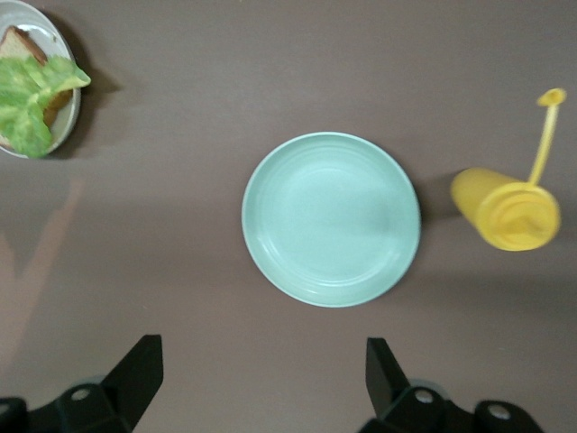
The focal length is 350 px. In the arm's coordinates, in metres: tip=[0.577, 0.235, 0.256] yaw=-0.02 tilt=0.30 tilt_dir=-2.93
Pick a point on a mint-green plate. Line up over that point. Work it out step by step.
Mint-green plate: at (331, 220)
Spot straight below the gripper: (342, 230)
Offset right in the image ≈ -0.013 m
Offset up in the image ≈ 0.012 m
Image right, in the arm's axes = (cos(yaw), sin(yaw)) = (cos(-0.02), sin(-0.02)) = (1.000, -0.020)
Image up, in the arm's axes = (-sin(yaw), cos(yaw)) = (0.020, 1.000)
Move = offset right × image right + offset up × image up = -0.013 × (1.000, -0.020) + 0.012 × (0.020, 1.000) = (-0.013, 0.012) m
Goal = tip + move = (0.577, 0.235) + (-0.013, 0.012) = (0.564, 0.247) m
Length of the move = √((-0.013)² + 0.012²) = 0.018 m
Lined up already (within 0.02 m)? 0.018 < 0.02, so yes
